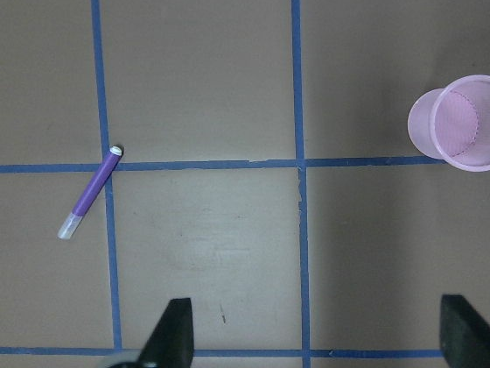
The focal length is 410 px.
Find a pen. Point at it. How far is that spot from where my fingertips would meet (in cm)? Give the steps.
Where the fingertips would meet: pixel (313, 304), depth ≈ 16.0 cm
Pen: pixel (111, 159), depth ≈ 48.7 cm
Forward = object depth - fingertip depth = 48.7 - 16.0 = 32.7 cm
Right of the fingertips ≈ -21.7 cm
Down from the fingertips ≈ -5.7 cm
Total distance = √(forward² + right² + down²) = √(32.7² + (-21.7)² + (-5.7)²) = 39.7 cm
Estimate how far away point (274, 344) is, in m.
0.509
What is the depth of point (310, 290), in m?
0.502
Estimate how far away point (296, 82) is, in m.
0.482
